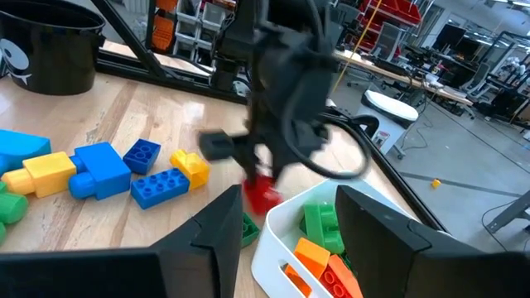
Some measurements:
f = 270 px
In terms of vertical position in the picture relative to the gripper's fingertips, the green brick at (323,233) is further down.
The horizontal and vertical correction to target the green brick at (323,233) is 5.7 cm right and 14.9 cm down.
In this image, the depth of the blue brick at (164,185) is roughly 33.2 cm.
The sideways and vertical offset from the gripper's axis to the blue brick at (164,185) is 13.8 cm left and 10.2 cm down.
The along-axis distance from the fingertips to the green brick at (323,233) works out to 17.0 cm.
